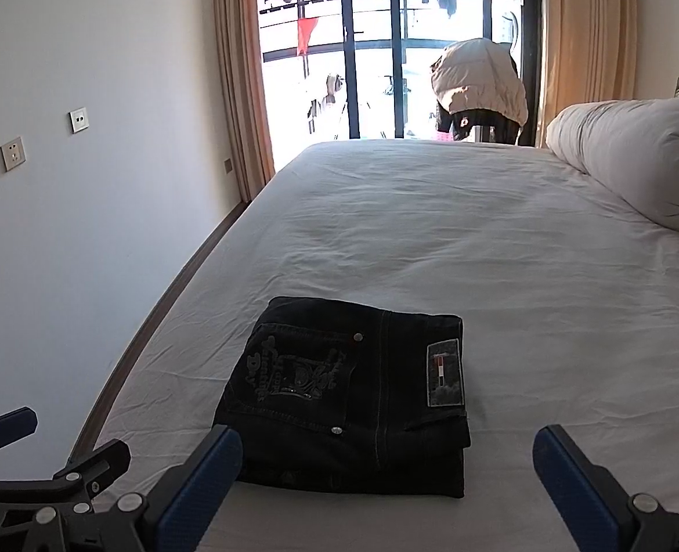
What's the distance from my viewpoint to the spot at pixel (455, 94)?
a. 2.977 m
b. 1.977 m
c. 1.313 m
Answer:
b
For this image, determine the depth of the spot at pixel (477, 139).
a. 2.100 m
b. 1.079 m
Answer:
a
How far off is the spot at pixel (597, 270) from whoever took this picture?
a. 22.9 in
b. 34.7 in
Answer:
a
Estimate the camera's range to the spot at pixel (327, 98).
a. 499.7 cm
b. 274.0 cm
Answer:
b
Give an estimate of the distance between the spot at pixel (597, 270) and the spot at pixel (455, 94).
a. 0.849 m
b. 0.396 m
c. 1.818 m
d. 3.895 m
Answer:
c
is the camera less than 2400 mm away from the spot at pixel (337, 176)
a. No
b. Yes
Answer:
b
